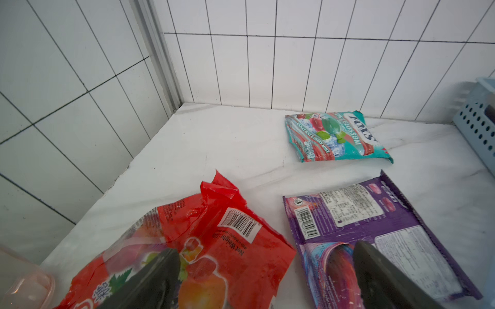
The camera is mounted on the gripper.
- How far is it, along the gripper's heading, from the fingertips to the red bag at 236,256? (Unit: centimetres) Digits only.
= 3.3
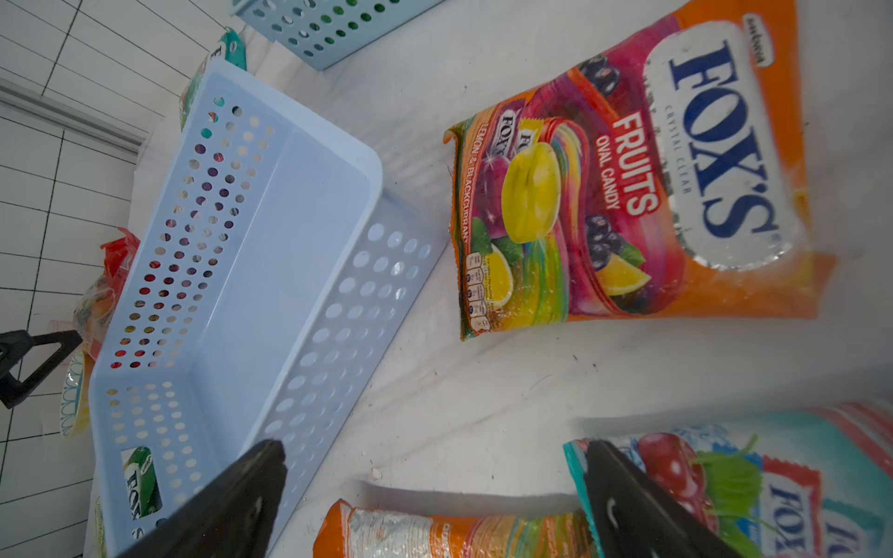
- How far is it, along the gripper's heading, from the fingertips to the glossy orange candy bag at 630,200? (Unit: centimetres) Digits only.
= 7.3
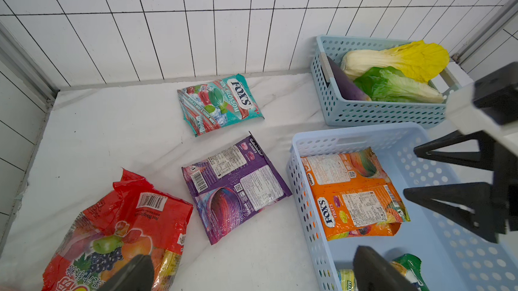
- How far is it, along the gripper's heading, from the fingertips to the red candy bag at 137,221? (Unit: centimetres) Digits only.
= 13.9
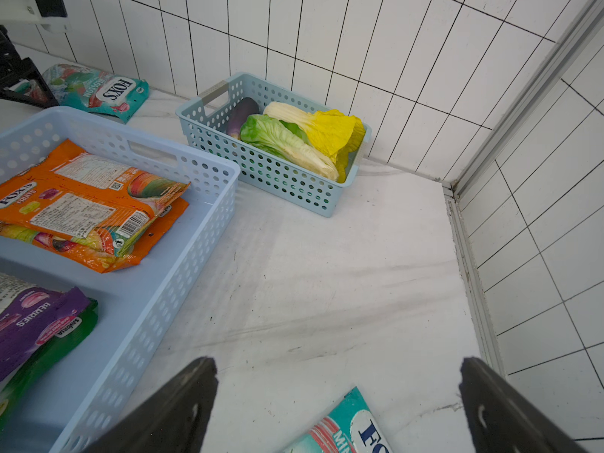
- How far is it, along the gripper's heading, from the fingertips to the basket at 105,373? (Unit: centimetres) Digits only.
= 5.9
